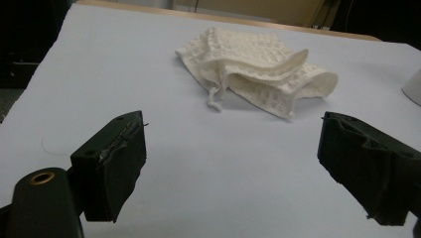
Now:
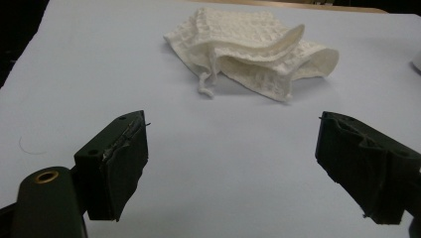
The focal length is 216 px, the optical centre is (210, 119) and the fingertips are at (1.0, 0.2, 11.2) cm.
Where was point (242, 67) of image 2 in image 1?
[248, 84]
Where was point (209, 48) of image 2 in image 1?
[219, 65]
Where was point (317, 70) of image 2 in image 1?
[317, 91]
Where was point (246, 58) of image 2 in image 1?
[254, 76]
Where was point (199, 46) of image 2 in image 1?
[210, 62]
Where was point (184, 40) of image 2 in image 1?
[194, 55]
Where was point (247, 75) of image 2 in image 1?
[253, 92]
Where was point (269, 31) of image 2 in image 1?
[275, 52]
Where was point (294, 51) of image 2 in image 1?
[298, 72]
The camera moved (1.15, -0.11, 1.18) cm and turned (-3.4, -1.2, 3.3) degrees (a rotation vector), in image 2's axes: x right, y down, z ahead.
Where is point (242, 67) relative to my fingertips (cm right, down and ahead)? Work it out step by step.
In image 1: (248, 84)
Lens distortion: small, but there's too little parallax to triangulate reliably
Estimated depth ≈ 22.0 cm
Right of the camera = (x − centre x) × depth ÷ focal length = (242 − 210) × 22.0 ÷ 216 = 3.3 cm
Down from the camera = (y − centre y) × depth ÷ focal length = (67 − 119) × 22.0 ÷ 216 = -5.3 cm
From the fingertips = (right, down, depth) − fingertips = (3.3, -5.3, 22.0) − (1.0, 0.2, 11.2) = (2.3, -5.5, 10.8) cm
Would closing now pinch that exact spot? no
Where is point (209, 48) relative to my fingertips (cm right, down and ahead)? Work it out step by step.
In image 1: (219, 65)
Lens distortion: small, but there's too little parallax to triangulate reliably
Estimated depth ≈ 19.6 cm
Right of the camera = (x − centre x) × depth ÷ focal length = (209 − 210) × 19.6 ÷ 216 = -0.1 cm
Down from the camera = (y − centre y) × depth ÷ focal length = (48 − 119) × 19.6 ÷ 216 = -6.4 cm
From the fingertips = (right, down, depth) − fingertips = (-0.1, -6.4, 19.6) − (1.0, 0.2, 11.2) = (-1.1, -6.6, 8.4) cm
Would closing now pinch that exact spot? no
